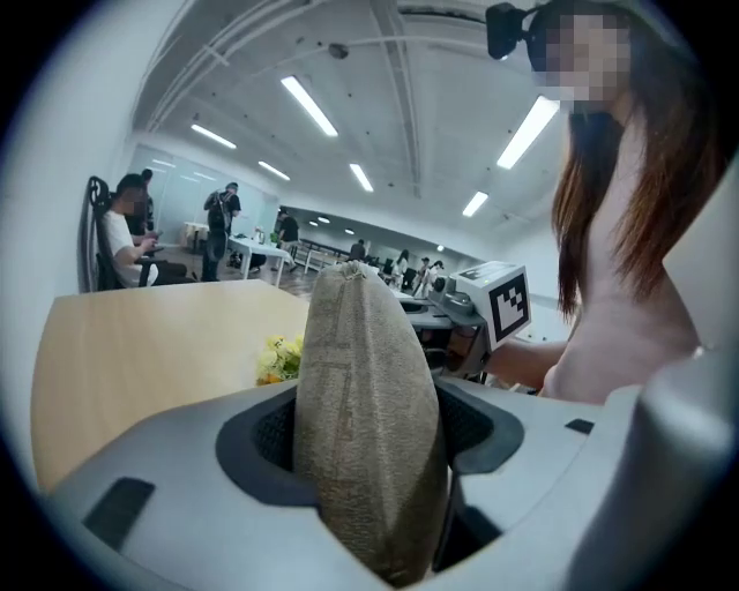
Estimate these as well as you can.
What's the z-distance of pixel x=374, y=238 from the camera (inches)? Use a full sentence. Seen from the camera, pixel x=374, y=238 lies at a depth of 211 in.
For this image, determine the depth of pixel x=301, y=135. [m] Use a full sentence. The camera is separated from pixel x=301, y=135 by 3.18 m.
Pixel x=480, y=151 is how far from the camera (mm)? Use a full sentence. The range from the camera to pixel x=480, y=151 is 2159 mm.
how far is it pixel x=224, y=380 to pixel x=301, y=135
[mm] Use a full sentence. The real-world distance between pixel x=224, y=380 and pixel x=301, y=135 is approximately 5103 mm.
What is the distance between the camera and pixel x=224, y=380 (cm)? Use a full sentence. Measured from the camera, pixel x=224, y=380 is 27 cm away.
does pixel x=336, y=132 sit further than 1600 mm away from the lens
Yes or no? Yes.
